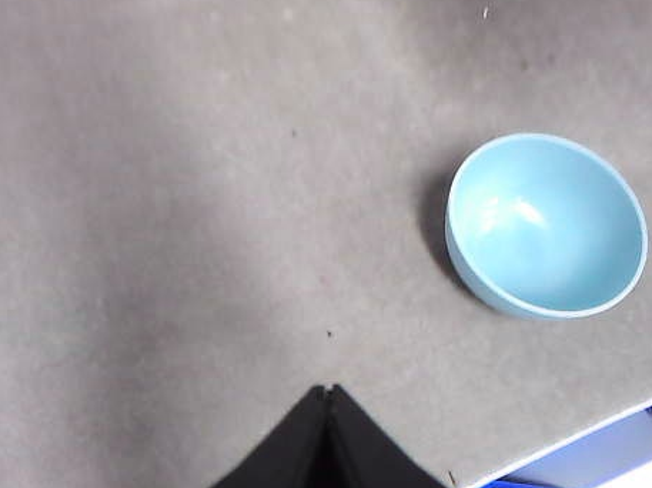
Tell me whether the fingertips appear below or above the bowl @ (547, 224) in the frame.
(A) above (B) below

(B) below

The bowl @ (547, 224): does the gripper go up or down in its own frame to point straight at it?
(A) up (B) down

(B) down

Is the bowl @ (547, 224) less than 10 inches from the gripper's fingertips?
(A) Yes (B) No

(B) No

